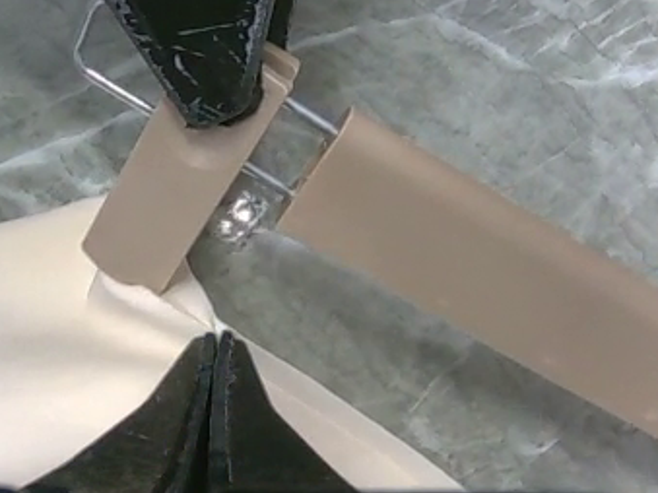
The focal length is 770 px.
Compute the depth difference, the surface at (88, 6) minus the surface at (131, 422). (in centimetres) 10
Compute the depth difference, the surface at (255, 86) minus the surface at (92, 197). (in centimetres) -5
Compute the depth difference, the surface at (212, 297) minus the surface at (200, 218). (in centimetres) 5
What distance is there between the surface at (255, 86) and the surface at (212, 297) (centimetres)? 8
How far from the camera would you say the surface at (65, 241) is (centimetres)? 18
